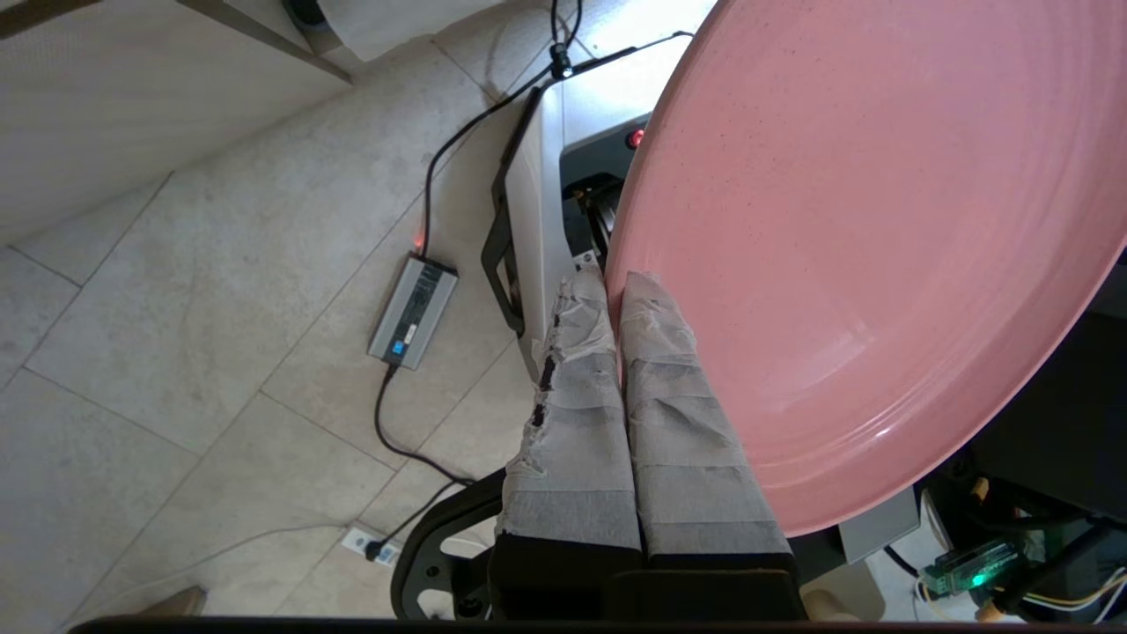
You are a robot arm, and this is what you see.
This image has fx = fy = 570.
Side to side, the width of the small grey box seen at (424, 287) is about 9.8 centimeters.
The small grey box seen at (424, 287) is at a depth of 107.0 centimeters.
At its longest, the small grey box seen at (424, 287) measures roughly 21.7 centimeters.
